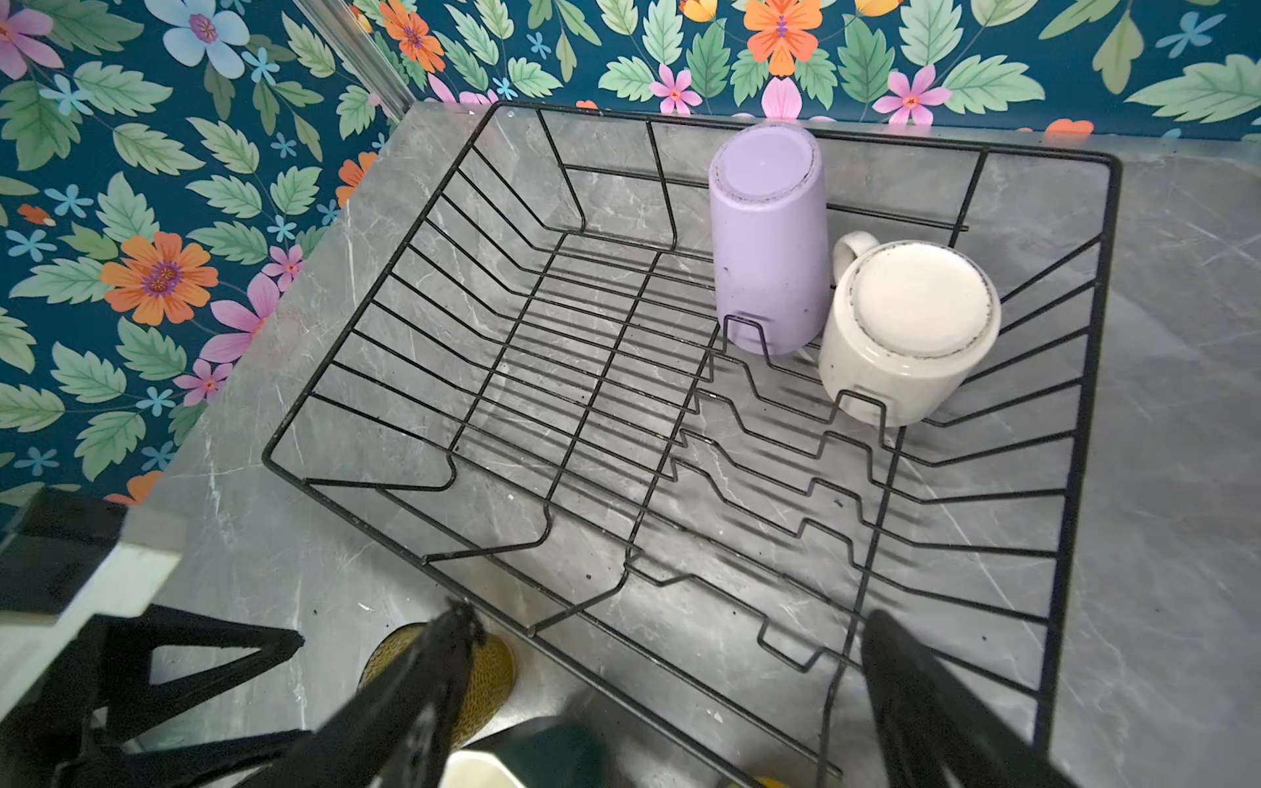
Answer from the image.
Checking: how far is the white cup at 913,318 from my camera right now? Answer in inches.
9.2in
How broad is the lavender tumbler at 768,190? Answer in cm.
6.5cm
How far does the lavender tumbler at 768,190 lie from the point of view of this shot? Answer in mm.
229mm
